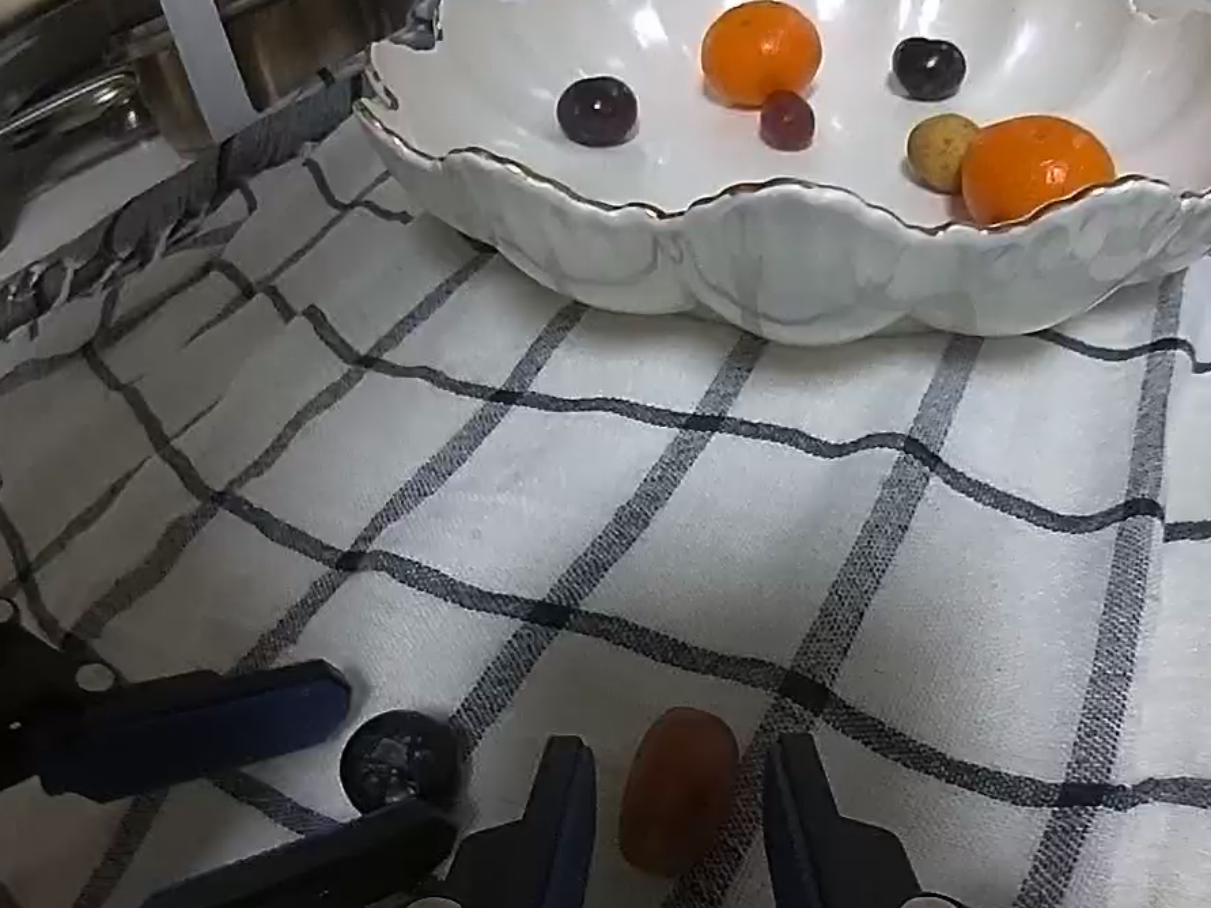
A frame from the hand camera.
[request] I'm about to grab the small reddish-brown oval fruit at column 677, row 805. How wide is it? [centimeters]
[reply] The breadth of the small reddish-brown oval fruit at column 677, row 805 is about 1.8cm.
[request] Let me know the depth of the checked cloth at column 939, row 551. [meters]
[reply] The camera is separated from the checked cloth at column 939, row 551 by 0.163m.
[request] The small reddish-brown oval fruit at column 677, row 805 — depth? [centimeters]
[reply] Along the camera's viewing axis, the small reddish-brown oval fruit at column 677, row 805 is 12.8cm out.
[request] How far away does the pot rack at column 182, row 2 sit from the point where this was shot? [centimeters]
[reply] The pot rack at column 182, row 2 lies at roughly 27.0cm from the camera.
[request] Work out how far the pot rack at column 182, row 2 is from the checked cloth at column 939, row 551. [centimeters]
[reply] The straight-line distance between the pot rack at column 182, row 2 and the checked cloth at column 939, row 551 is 38.0cm.
